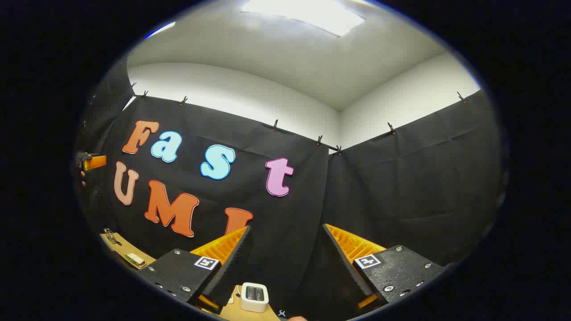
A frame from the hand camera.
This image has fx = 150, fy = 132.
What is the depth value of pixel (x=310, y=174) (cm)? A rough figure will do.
107
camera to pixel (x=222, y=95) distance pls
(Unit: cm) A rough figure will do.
170
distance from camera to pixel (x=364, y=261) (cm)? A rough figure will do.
6
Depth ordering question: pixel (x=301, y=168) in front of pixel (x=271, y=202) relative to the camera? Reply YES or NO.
NO
